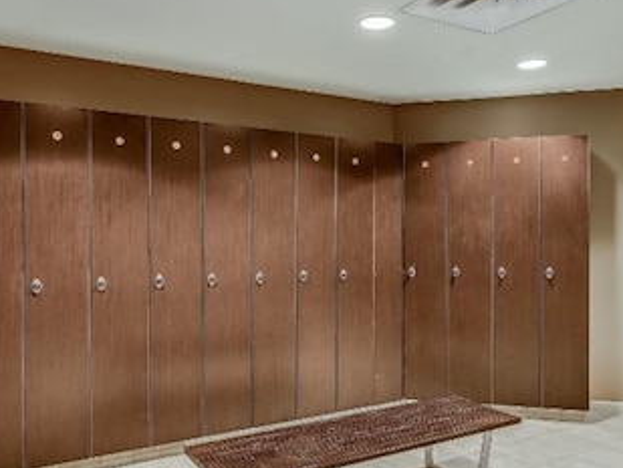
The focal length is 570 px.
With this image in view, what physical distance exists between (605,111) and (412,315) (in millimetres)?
2423

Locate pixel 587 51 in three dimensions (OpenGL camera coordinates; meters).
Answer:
(1.88, 1.23, -3.89)

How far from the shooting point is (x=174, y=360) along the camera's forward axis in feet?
13.3

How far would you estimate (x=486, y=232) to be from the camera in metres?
4.88

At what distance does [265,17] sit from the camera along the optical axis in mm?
3277

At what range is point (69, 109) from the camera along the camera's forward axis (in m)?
3.73

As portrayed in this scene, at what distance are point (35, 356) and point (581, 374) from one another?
4094mm

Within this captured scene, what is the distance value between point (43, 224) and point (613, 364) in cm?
464

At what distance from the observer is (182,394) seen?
407 cm

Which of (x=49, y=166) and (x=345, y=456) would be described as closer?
(x=345, y=456)

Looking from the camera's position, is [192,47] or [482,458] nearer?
[482,458]

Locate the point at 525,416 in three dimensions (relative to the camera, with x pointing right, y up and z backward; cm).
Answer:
(181, -155, -474)

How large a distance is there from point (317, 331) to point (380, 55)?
7.27 ft

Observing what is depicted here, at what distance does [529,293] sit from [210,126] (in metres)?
2.93

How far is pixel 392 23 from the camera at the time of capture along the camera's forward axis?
11.1 ft

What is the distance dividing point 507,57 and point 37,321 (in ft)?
11.8

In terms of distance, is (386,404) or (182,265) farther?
(386,404)

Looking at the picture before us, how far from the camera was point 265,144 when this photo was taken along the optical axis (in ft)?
14.7

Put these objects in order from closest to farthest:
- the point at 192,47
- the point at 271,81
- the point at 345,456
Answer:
the point at 345,456
the point at 192,47
the point at 271,81

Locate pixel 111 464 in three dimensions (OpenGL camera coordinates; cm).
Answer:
(-134, -156, -380)

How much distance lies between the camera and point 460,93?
5.04m

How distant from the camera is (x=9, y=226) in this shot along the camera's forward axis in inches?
139

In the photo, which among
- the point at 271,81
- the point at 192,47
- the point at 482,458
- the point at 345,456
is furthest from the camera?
the point at 271,81
